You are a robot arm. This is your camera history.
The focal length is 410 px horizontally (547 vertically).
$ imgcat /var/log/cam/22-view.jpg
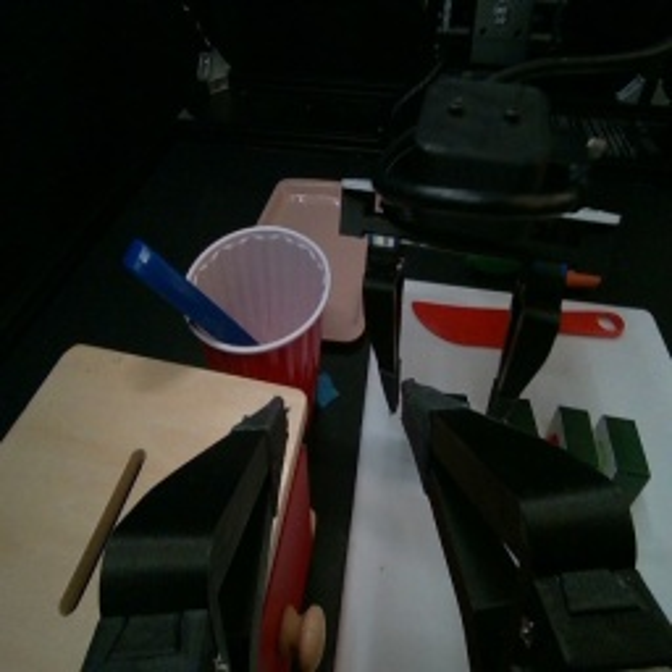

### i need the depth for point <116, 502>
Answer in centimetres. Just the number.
17.1

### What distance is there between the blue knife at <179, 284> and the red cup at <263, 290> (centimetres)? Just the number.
10.4

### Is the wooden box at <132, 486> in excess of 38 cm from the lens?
No

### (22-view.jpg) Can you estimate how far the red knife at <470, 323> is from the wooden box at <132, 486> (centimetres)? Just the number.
29.2

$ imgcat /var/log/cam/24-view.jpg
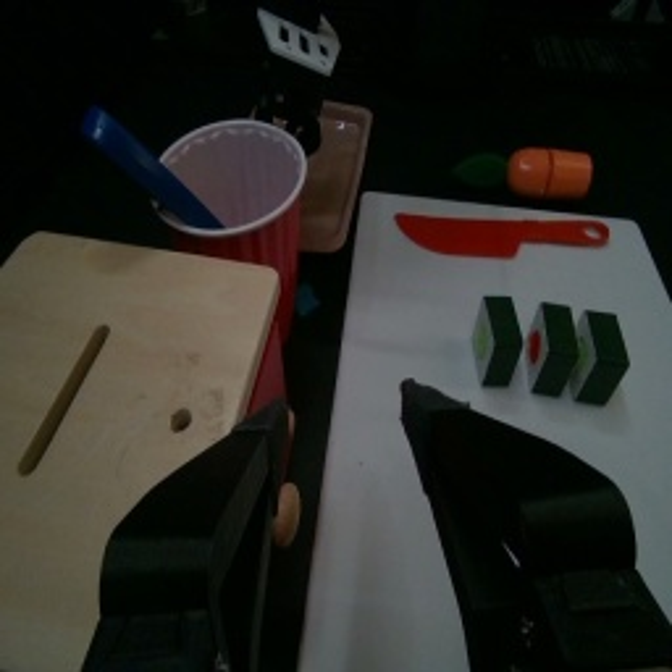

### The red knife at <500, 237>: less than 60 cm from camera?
Yes

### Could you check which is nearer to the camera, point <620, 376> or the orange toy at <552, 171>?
point <620, 376>

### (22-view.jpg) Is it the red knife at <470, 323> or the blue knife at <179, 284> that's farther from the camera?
red knife

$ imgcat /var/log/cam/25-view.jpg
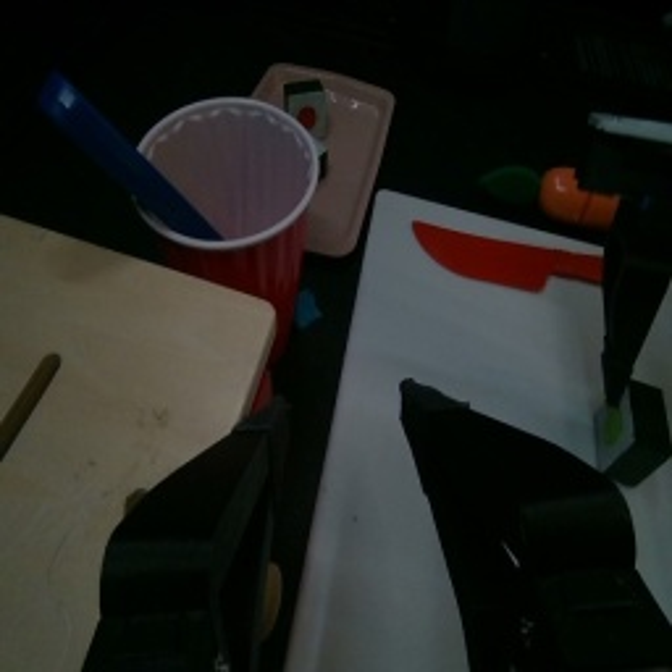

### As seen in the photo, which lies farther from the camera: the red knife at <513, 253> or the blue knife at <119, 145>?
red knife

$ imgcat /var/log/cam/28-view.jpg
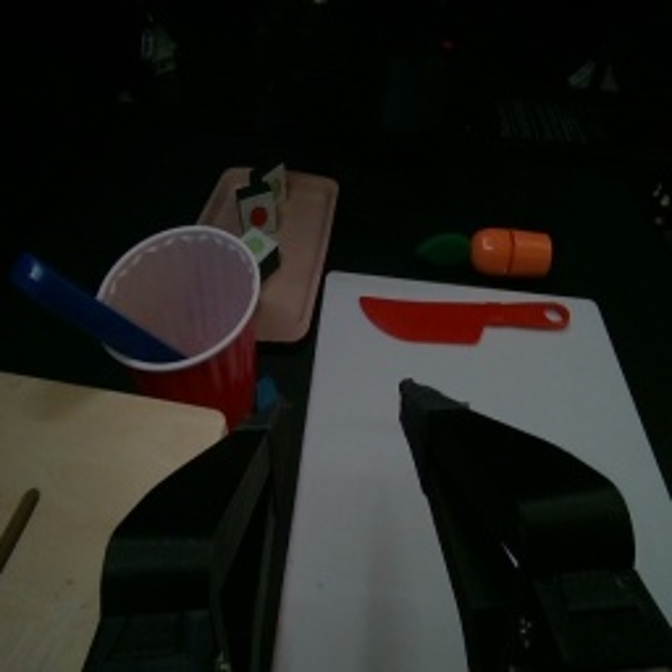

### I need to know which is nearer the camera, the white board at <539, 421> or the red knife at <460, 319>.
white board

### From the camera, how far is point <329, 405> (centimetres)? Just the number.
31.1

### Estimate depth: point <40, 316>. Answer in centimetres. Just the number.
36.4

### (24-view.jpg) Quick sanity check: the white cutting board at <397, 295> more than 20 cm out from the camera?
Yes

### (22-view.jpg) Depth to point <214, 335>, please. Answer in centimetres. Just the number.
22.2

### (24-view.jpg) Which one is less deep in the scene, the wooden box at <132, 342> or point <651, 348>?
wooden box at <132, 342>

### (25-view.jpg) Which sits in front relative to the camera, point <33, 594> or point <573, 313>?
point <33, 594>

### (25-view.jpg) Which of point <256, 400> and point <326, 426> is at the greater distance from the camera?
point <326, 426>

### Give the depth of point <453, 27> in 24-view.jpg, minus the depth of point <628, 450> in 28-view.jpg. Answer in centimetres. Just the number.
17.5

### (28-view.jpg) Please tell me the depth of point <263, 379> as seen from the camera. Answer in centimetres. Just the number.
32.9

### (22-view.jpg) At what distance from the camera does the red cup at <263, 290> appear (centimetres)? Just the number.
30.1

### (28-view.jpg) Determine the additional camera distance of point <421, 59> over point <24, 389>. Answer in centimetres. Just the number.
26.5

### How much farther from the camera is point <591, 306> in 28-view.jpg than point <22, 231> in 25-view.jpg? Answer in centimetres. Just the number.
20.6

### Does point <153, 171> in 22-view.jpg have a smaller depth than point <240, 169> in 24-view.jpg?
No

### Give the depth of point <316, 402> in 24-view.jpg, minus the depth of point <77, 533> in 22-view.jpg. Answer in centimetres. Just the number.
11.5

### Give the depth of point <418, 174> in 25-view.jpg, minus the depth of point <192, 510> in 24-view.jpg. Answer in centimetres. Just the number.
29.7

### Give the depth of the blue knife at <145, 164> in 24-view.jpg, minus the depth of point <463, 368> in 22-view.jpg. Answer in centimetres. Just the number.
-15.0

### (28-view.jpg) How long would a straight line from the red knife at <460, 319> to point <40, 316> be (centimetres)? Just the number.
37.9

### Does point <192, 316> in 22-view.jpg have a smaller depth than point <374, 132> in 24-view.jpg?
Yes

